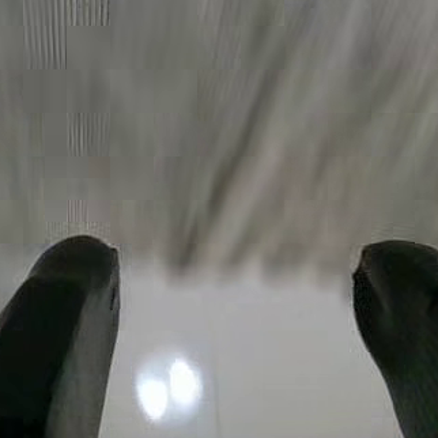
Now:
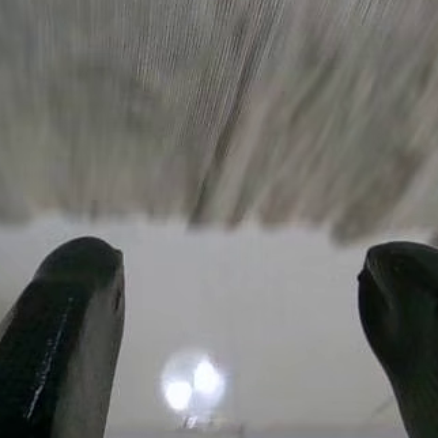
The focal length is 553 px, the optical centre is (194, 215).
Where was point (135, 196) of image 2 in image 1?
hidden
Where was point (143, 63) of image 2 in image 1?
[110, 70]
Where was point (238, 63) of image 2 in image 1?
[254, 73]
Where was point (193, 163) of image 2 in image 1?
[181, 205]
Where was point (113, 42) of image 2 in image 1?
[62, 37]
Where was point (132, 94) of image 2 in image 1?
[94, 114]
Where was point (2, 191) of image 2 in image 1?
out of view
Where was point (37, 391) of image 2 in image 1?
on the gripper
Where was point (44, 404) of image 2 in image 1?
on the gripper
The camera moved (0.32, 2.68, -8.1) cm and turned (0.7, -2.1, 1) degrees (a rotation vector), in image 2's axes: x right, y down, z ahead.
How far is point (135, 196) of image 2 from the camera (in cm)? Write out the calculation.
Same point in image 1: hidden, so can't triangulate
Depth by eye ≈ 33.3 cm
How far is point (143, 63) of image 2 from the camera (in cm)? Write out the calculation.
Same point in image 1: (110, 70)
Lens distortion: small
Corrected for the turn = (110, 70) rotated by (-0.7, 2.1, -1) degrees = (128, 79)
Shift in y = 79 - 63 = 16 px
Pixels from centre = 79 - 215 = -136 px
Depth = (focal length · move down - pixels from centre · move ahead) / shift = (553 · 2.68 - (-136) · (-8.1)) / 16 = (1482.04 - 1101.6) / 16 = 380.44 / 16 = 23.8 cm
